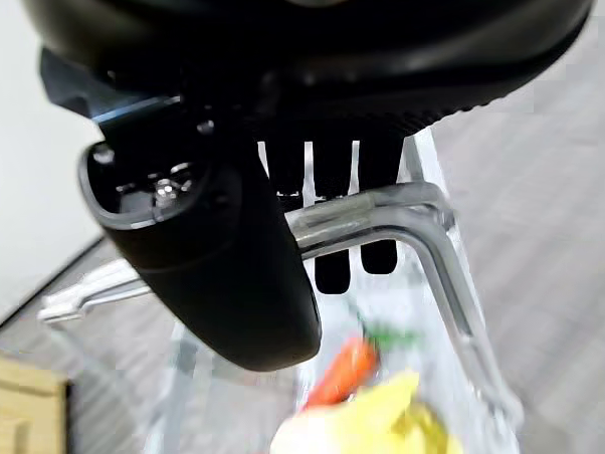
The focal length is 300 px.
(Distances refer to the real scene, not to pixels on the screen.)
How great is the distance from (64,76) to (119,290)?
13.6 cm

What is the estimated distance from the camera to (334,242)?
9.7 centimetres

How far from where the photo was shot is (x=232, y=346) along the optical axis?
74mm

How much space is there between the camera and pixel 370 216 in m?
0.101

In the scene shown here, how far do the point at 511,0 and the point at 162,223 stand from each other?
6.2 centimetres

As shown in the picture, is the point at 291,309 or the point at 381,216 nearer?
the point at 291,309

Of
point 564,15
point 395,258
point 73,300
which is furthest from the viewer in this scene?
point 73,300

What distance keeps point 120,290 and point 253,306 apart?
0.128 meters

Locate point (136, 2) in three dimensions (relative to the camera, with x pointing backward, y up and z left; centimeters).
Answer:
(-4.1, 3.0, 2.2)

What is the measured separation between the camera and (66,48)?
49 mm

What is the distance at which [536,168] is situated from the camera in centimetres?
81.9

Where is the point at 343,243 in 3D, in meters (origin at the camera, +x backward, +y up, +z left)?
(-0.097, -0.005, -0.013)

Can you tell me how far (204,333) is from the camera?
0.229 ft

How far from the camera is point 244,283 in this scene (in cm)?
6.3

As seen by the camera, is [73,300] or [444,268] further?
[73,300]

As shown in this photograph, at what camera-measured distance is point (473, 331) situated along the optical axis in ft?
0.417
